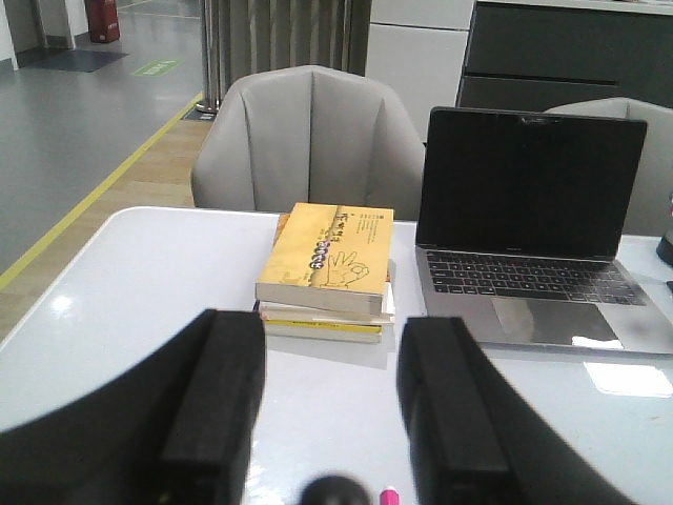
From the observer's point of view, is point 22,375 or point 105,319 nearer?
point 22,375

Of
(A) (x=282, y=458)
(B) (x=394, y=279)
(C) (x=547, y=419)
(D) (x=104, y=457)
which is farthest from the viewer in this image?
(B) (x=394, y=279)

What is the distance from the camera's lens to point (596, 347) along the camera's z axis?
0.601 meters

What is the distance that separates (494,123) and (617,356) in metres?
0.332

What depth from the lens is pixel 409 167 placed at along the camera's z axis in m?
1.033

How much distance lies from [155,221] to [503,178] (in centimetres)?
53.3

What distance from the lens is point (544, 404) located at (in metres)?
0.532

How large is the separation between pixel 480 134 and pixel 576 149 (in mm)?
139

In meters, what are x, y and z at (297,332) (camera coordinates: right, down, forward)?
(-0.047, 0.120, 0.596)

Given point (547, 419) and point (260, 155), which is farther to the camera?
point (260, 155)

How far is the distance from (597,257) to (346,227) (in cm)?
38.9

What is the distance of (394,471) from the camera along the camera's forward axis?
45.4 centimetres

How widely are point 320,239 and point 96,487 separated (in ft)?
2.000

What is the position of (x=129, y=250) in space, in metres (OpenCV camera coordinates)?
(-0.295, 0.031, 0.736)

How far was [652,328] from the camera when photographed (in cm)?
63.8

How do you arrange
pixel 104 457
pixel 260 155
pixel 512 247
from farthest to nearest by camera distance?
1. pixel 260 155
2. pixel 512 247
3. pixel 104 457

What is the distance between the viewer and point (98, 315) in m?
0.613

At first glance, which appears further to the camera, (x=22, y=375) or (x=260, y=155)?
(x=260, y=155)

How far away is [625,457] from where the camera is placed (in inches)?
18.93

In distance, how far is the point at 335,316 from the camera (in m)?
0.591

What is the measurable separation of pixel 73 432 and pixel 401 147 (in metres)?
1.013

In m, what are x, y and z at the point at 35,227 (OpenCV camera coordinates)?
(-1.324, -0.005, 2.280)

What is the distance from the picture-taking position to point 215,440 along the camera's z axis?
0.079m
